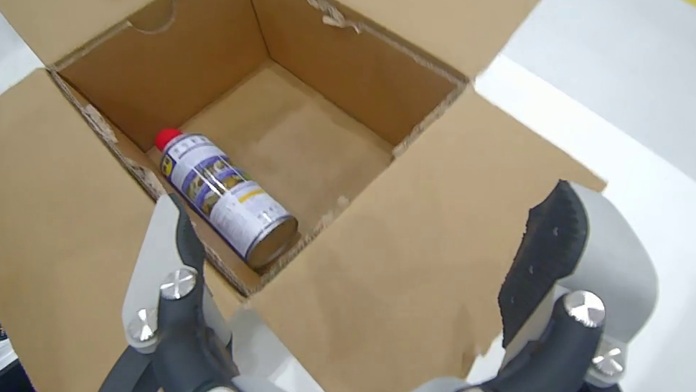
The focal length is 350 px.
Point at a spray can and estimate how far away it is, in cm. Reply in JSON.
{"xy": [251, 222], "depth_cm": 32.2}
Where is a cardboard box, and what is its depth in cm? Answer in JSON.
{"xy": [328, 50], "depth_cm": 37.5}
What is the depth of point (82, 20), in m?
0.316
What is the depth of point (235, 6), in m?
0.401
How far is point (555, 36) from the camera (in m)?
1.345
